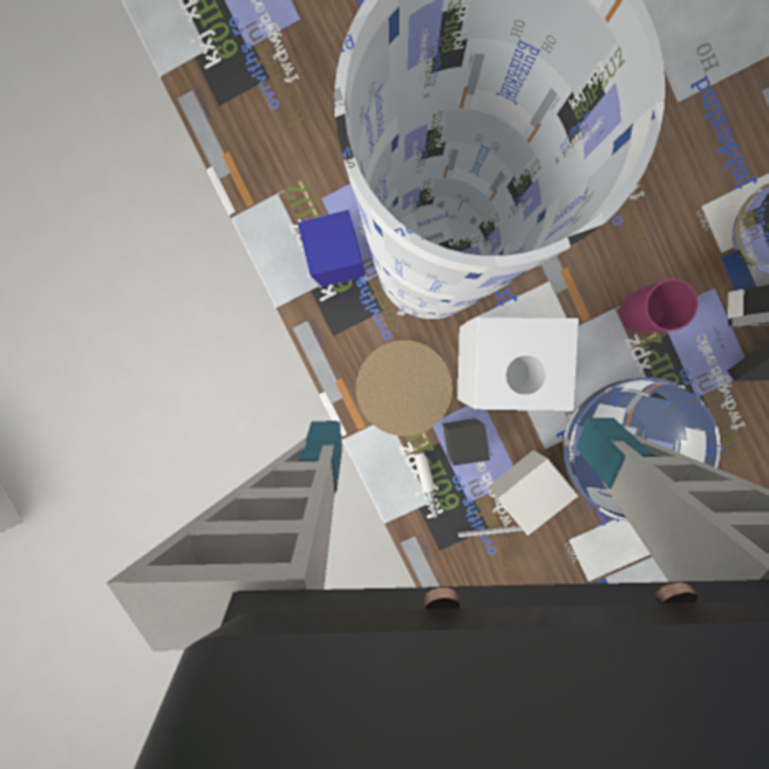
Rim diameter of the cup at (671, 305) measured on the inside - 1.7 in
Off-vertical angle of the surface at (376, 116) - 2 deg
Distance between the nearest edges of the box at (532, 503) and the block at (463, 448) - 1.4 in
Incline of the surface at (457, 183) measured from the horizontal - 88 deg
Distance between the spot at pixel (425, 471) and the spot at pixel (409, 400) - 3.0 in
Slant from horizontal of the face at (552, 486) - 0 deg
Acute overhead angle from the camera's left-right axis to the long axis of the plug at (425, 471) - 76 deg
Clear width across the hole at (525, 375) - 1.3 in
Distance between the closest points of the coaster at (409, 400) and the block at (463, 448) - 0.2 in
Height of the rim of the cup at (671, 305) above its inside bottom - 1.3 in
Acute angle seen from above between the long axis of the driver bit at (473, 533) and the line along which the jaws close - 7 deg
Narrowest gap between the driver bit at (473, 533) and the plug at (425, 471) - 1.2 in
